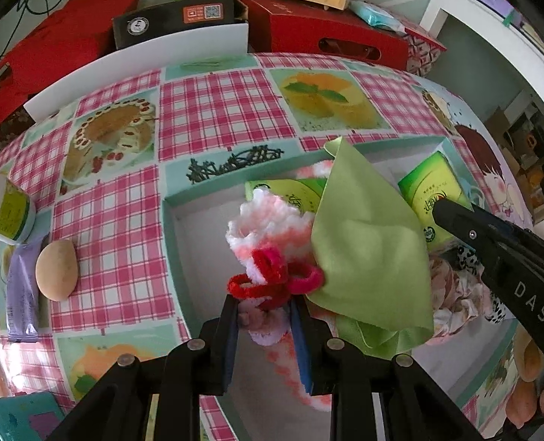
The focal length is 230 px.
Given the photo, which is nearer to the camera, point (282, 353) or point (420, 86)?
point (282, 353)

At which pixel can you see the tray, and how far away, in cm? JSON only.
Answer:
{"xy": [173, 225], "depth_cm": 13.7}

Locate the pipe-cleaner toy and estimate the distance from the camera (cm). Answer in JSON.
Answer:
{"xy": [269, 274], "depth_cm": 10.7}

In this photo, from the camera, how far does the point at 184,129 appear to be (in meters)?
0.19

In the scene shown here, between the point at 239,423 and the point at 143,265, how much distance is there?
0.400 feet

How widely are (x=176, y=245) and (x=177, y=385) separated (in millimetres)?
92

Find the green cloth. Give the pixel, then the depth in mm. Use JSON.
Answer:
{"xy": [369, 247], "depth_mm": 115}

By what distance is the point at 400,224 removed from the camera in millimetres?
122

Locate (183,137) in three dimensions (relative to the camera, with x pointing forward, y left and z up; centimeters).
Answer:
(18.8, 7.9, 7.6)

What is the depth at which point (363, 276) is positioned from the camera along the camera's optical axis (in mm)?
110

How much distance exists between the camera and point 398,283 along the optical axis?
4.15 inches

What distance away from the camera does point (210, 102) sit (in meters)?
0.21

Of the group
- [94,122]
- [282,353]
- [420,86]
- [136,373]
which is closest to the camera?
[136,373]

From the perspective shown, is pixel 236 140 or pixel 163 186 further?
pixel 236 140

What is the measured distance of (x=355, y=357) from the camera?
6.7cm

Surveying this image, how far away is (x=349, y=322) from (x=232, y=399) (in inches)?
3.42

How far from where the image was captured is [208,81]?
0.733 feet

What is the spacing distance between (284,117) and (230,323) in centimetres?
18.9

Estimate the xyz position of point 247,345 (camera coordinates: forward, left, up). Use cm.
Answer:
(12.7, 1.5, -7.7)

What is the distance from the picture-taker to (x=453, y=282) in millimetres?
127
